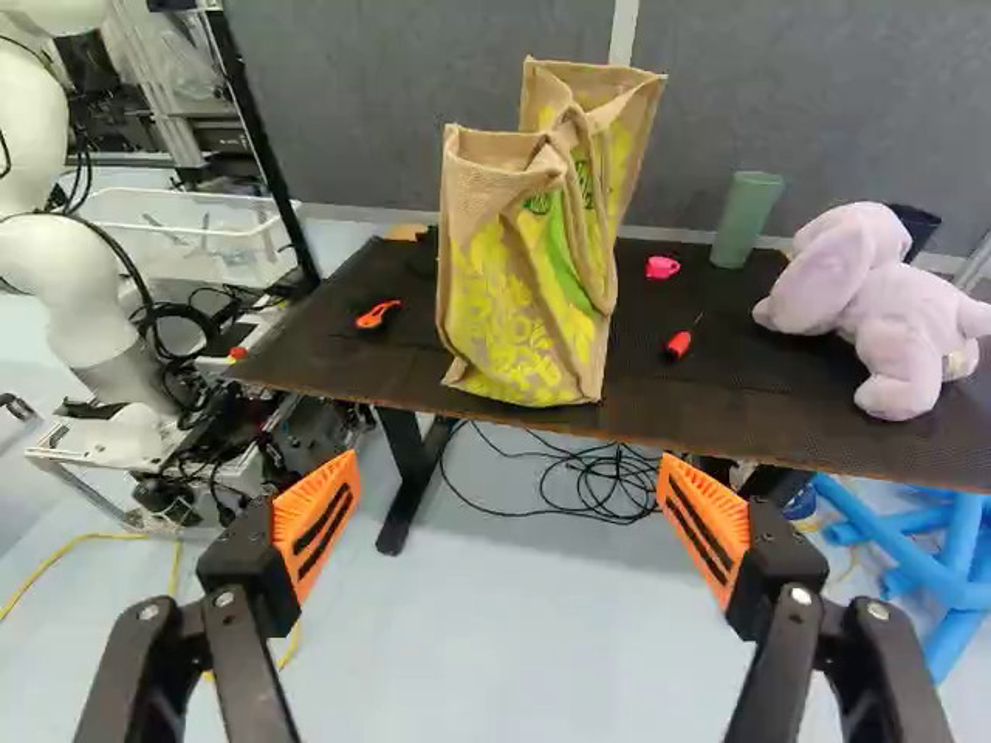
The dark table and the purple plush toy are 72.4 centimeters apart.
The true width of the green cup is 7.6 centimeters.
The purple plush toy and the green cup differ in depth, and the closer of them is the purple plush toy.
